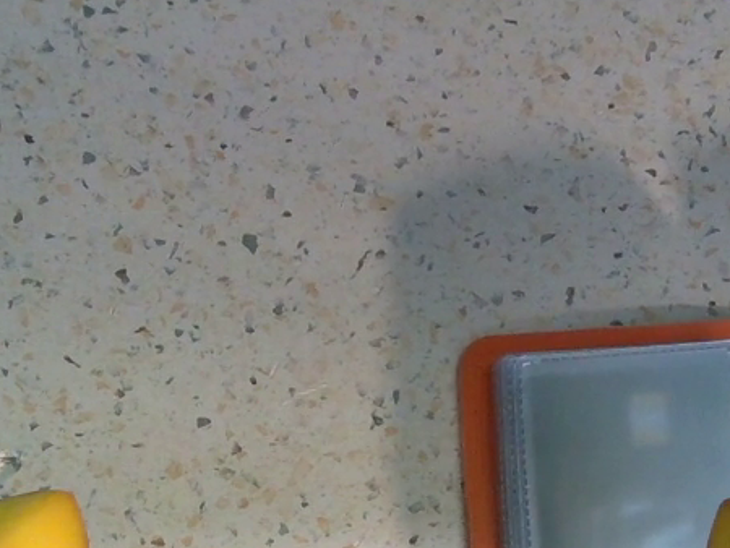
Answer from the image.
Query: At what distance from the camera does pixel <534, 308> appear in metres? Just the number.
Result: 0.143
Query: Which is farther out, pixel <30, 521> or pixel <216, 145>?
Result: pixel <216, 145>
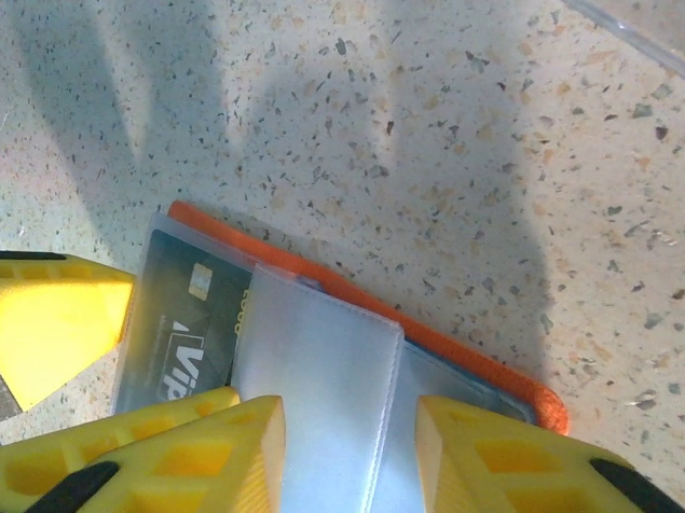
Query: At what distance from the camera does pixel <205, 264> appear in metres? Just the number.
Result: 0.142
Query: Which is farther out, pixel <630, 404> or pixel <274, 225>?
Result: pixel <274, 225>
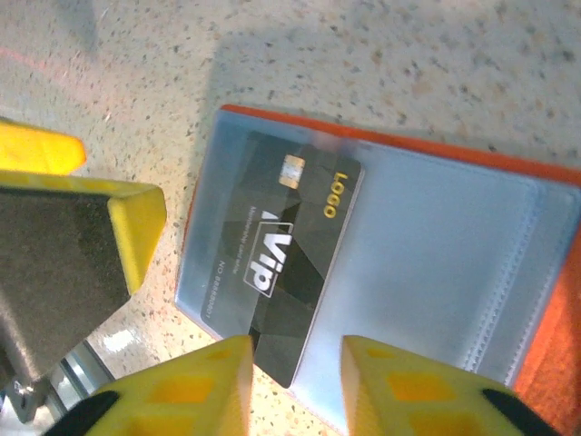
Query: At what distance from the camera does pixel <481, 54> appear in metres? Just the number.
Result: 0.107
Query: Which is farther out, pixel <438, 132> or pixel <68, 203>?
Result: pixel <438, 132>
